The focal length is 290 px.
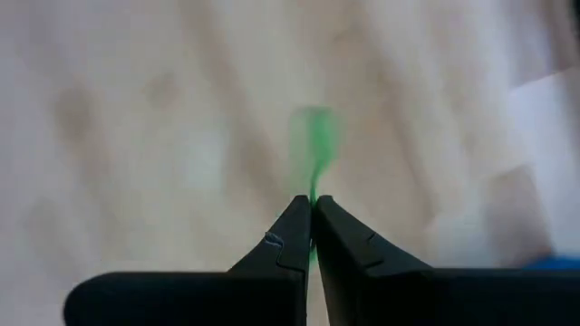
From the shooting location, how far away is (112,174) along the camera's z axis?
20.5cm

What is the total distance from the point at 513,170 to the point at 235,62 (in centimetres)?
20.6

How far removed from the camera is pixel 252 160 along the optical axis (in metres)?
0.204

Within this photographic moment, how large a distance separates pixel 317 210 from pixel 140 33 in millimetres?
181

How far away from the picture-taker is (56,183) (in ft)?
0.675

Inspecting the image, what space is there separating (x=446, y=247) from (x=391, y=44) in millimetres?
147

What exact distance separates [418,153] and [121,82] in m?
0.208

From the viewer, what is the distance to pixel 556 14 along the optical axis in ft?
0.638

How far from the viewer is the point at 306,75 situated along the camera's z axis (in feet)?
0.653

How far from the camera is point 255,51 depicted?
19.8 centimetres

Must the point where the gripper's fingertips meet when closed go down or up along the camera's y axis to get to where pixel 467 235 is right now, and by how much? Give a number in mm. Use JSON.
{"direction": "down", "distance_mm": 35}

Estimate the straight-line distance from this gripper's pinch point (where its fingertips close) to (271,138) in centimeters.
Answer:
10.2

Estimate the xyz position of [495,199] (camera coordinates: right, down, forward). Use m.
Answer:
(0.146, 0.028, 0.206)

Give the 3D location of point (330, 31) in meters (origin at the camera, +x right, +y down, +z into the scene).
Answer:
(0.028, -0.086, 0.196)

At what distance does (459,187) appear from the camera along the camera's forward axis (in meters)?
0.205

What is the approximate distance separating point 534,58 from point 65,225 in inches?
13.56

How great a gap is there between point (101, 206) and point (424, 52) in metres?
0.247

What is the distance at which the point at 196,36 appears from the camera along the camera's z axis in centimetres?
19.7

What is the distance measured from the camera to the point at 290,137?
20.3 cm

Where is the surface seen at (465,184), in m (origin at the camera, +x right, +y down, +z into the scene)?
(0.124, 0.017, 0.205)

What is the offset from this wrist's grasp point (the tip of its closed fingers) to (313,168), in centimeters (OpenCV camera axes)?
(0.7, -1.3, 9.5)

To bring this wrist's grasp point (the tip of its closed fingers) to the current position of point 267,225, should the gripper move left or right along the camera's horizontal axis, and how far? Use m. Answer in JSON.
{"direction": "left", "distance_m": 0.025}
